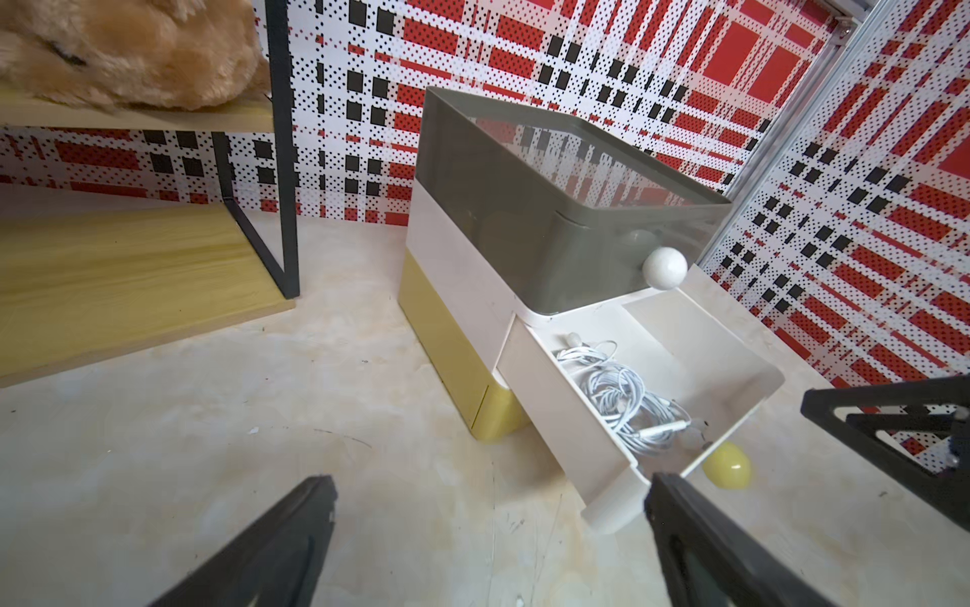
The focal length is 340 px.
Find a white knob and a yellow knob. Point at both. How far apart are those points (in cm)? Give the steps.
White knob: at (665, 266), depth ≈ 23.3 cm
Yellow knob: at (725, 466), depth ≈ 21.7 cm
Gap in the image plane ≈ 12.5 cm
Depth gap = 23.3 − 21.7 = 1.6 cm
Straight-line distance = √(gap in the image plane² + depth gap²) = √(12.5² + 1.6²) = 12.6 cm
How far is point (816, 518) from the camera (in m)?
0.345
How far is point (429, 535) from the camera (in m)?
0.239
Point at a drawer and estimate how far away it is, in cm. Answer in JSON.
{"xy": [692, 361], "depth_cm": 32.8}
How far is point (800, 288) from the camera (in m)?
0.649
